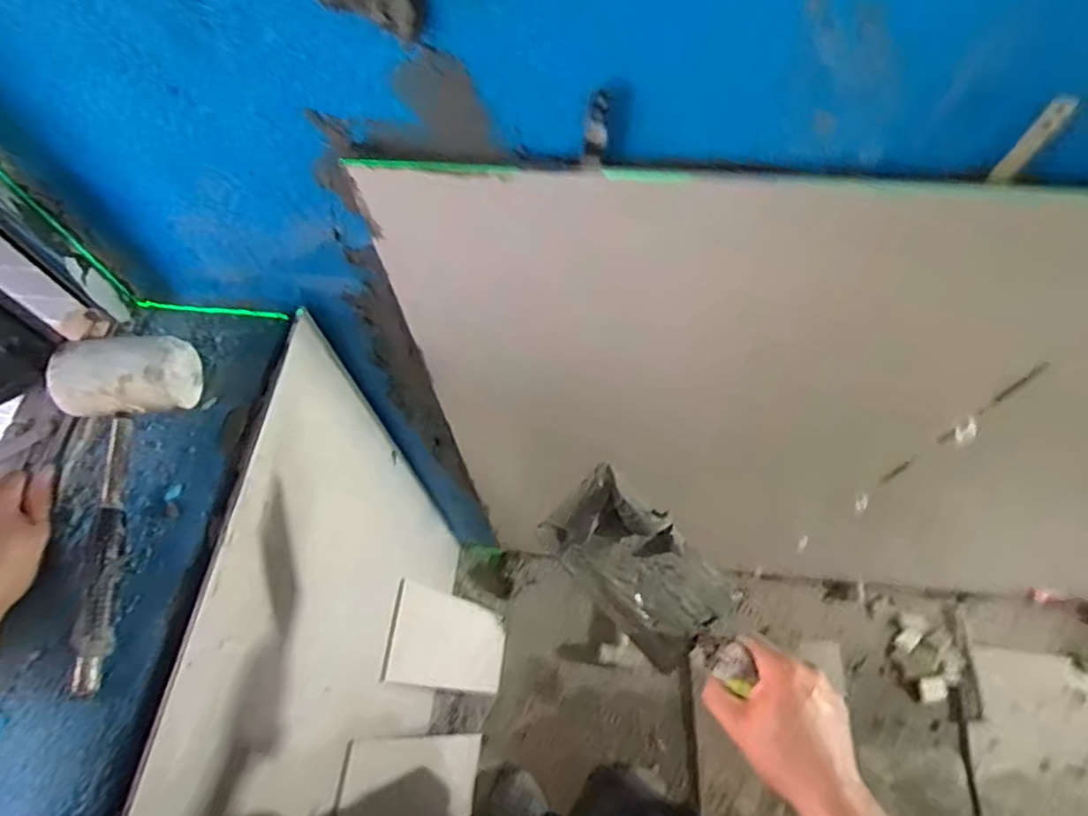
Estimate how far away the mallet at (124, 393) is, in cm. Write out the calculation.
Endpoints: (68, 342), (93, 697)
Physical span ≈ 30.1 cm
Span in the image = √((93 - 68)² + (697 - 342)²) = 356 px
Focal length ≈ 610 px
Depth = focal length × physical span / span in the image = 610 × 30.1 / 356 = 51.6 cm
